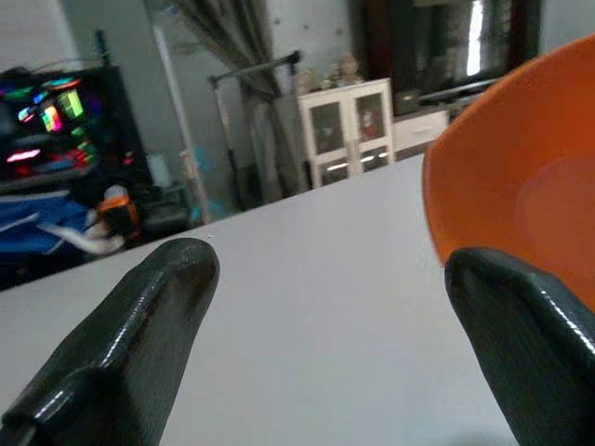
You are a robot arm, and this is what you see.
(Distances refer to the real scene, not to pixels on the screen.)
The distance from pixel (467, 291) to pixel (100, 312) is 8.0 cm.
Between pixel (554, 347) and pixel (483, 329), the lens is nearest to pixel (554, 347).
Of pixel (467, 291) and pixel (100, 312), the camera is farther from pixel (467, 291).
Pixel (526, 266) is at a depth of 7.8 cm.
